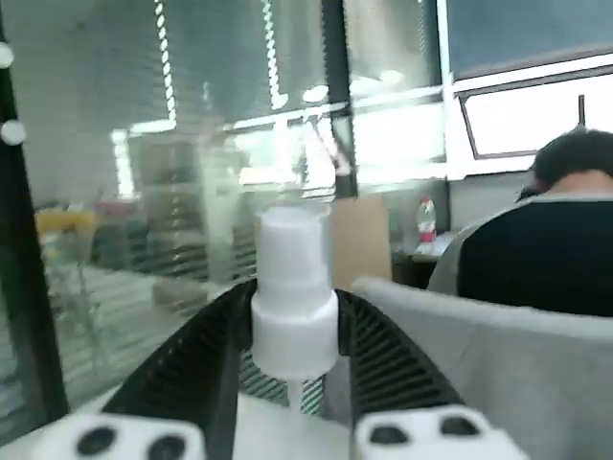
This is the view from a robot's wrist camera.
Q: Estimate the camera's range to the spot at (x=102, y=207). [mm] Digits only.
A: 688
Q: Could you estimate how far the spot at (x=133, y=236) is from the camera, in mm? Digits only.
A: 737
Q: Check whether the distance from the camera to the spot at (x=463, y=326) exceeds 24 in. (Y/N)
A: N
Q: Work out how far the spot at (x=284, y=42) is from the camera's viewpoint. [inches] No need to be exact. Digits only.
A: 40
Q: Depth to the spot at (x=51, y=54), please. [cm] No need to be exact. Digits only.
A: 61
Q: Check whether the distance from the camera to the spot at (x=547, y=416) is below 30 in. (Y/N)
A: Y
